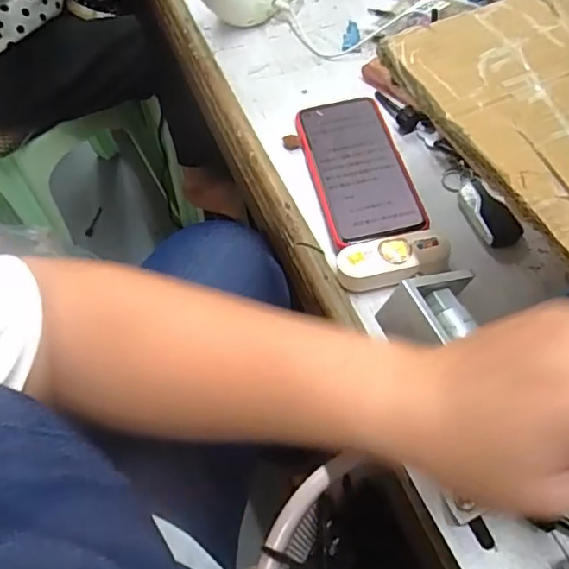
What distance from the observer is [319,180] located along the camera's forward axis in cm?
47.2

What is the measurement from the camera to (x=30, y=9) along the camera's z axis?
0.805m

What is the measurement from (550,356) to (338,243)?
24.6 cm

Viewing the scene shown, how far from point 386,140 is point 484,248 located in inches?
5.00

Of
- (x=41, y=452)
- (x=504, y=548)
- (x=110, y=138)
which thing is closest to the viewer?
(x=41, y=452)

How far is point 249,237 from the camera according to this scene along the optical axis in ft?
1.605

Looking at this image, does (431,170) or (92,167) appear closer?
(431,170)

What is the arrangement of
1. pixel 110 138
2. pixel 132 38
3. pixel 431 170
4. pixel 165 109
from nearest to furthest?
pixel 431 170, pixel 132 38, pixel 165 109, pixel 110 138

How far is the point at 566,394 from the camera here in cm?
18.2

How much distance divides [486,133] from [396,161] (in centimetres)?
15.4

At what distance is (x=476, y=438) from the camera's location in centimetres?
20.2

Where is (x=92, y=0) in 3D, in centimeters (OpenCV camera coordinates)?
(-31.8, -47.1, 92.1)

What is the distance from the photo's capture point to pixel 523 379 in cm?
19.4

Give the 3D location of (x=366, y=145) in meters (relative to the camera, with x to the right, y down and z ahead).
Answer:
(0.071, -0.121, 0.479)

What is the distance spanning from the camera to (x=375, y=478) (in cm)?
52.5

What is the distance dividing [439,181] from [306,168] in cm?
11.6

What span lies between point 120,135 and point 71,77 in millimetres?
614

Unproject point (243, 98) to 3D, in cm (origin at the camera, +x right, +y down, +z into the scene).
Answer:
(-4.0, -18.2, 54.2)

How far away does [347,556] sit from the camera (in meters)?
0.517

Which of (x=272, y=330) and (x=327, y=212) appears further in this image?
(x=327, y=212)

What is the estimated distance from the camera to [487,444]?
19.9 cm

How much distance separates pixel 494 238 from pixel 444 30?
16.3 centimetres
